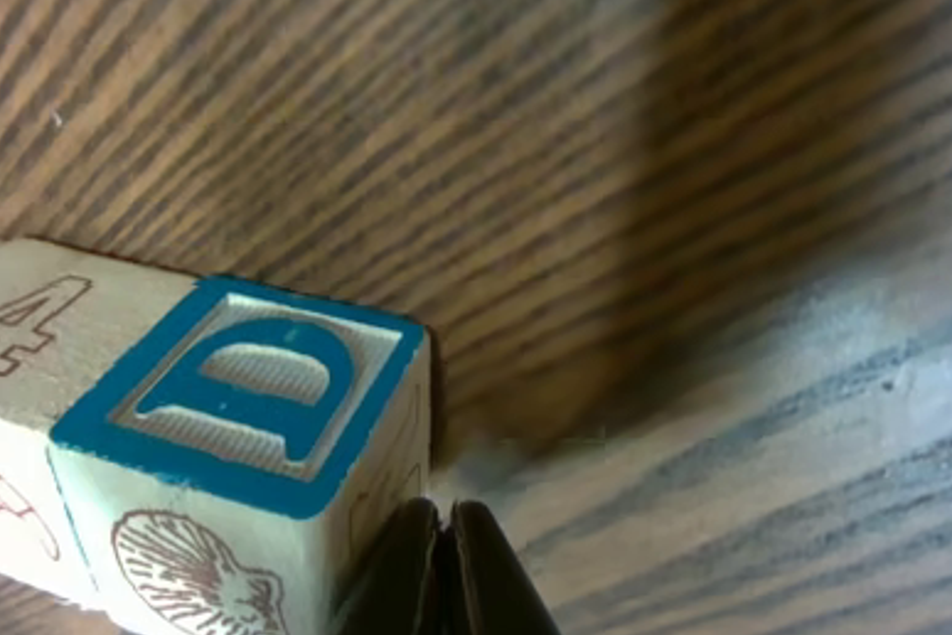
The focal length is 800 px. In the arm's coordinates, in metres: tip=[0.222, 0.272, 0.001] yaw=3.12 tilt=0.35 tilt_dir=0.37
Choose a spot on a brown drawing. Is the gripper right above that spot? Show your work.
Brown drawing: at (215, 596)
Where the gripper would land: (466, 479)
Error right in the picture ≈ -0.018 m
Error up in the picture ≈ 0.007 m, ignoring height (the point only appears below the landing spot because of the viewpoint)
Picture right, in the arm's axes = (cos(yaw), sin(yaw)) = (cos(3.12), sin(3.12)) = (-1.000, 0.022)
Picture up, in the arm's axes = (-sin(yaw), cos(yaw)) = (-0.022, -1.000)
Move = error right × picture right + error up × picture up = -0.018 × (-1.000, 0.022) + 0.007 × (-0.022, -1.000) = (0.018, -0.007) m
Goal = tip + move = (0.222, 0.272) + (0.018, -0.007) = (0.240, 0.265) m
Distance to move = √(0.018² + (-0.007)²) = 0.019 m
Lined up (within 0.02 m)? 0.019 < 0.02, so yes
